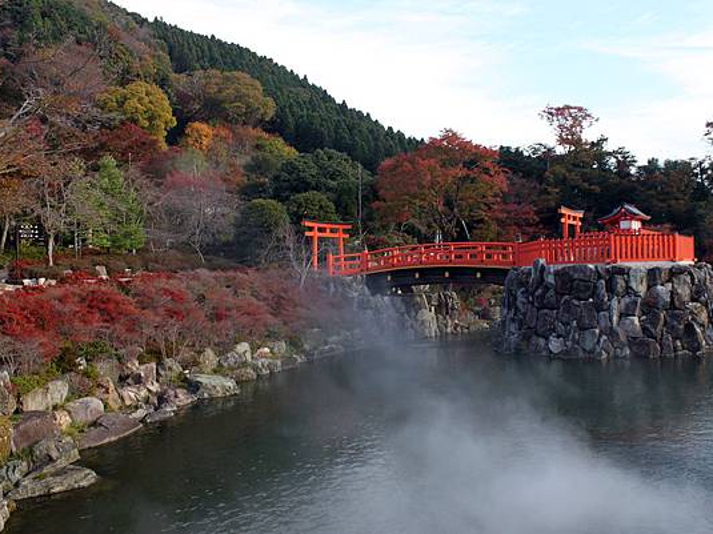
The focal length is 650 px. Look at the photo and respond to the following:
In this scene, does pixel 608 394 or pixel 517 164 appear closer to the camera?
pixel 608 394

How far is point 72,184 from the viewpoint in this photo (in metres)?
28.0

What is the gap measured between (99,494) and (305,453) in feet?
14.4

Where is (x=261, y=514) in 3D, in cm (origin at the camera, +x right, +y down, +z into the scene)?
(-165, 432, 1132)

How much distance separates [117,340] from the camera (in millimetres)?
18756

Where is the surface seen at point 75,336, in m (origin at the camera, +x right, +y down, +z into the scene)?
(-7.53, 1.85, 17.41)

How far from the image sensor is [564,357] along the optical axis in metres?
24.4

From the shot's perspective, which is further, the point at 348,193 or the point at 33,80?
the point at 348,193

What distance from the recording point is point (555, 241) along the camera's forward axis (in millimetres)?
25305

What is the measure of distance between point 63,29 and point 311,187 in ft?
76.0

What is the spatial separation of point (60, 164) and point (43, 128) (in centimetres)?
1505

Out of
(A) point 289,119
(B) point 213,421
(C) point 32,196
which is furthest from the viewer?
(A) point 289,119

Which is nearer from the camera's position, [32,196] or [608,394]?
[608,394]

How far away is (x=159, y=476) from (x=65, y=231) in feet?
63.3

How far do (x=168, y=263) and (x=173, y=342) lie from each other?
10.8 m

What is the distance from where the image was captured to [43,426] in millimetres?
13794

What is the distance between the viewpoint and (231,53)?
248ft

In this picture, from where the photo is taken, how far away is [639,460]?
13459 millimetres

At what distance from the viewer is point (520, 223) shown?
41.1m

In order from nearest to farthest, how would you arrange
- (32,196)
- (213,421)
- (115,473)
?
(115,473)
(213,421)
(32,196)

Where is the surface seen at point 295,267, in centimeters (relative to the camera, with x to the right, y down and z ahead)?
(-298, 0, 3157)

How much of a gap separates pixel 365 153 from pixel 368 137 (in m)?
3.00

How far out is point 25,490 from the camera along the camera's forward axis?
478 inches
